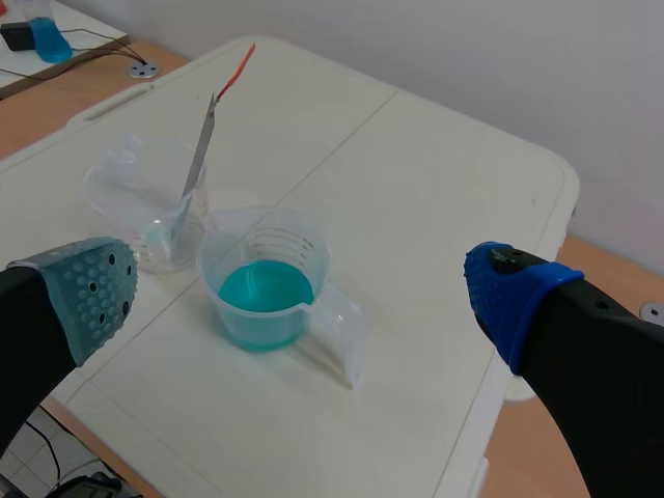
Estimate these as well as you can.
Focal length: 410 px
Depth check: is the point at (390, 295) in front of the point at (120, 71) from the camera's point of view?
Yes
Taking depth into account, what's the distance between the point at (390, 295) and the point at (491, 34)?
475 mm
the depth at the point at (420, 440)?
312 mm
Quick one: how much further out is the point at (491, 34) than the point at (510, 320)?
522 mm
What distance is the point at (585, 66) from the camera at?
579 mm
